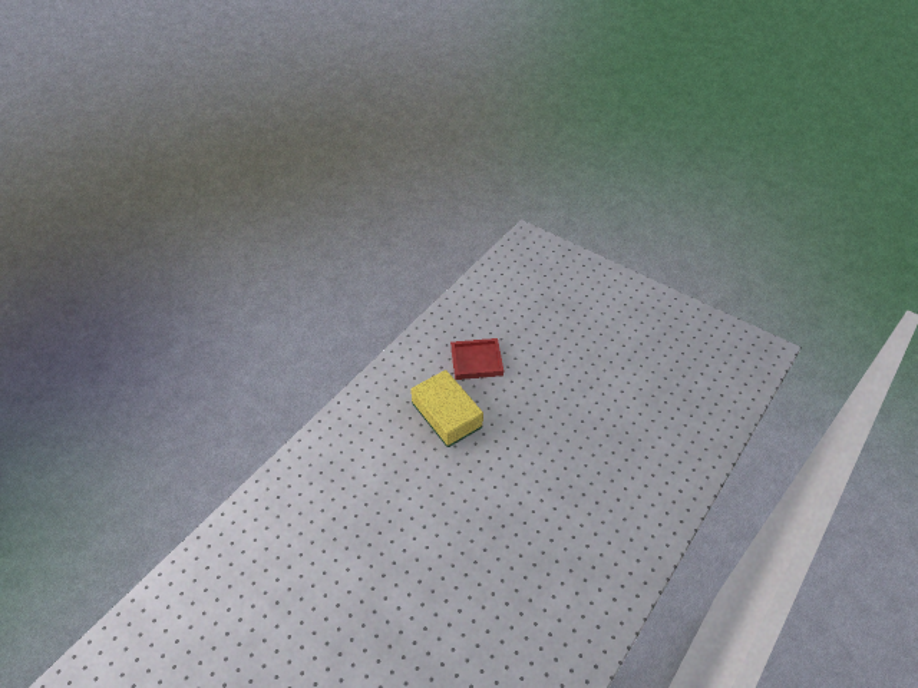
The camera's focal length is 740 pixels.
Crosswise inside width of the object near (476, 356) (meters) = 0.060
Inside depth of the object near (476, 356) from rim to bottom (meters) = 0.008
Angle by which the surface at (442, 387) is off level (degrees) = 0
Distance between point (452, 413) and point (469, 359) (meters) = 0.143
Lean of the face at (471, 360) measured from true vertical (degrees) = 90
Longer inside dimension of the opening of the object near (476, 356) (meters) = 0.069
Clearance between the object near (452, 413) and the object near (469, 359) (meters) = 0.017
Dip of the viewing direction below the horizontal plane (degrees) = 49
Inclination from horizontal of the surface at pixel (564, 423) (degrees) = 0
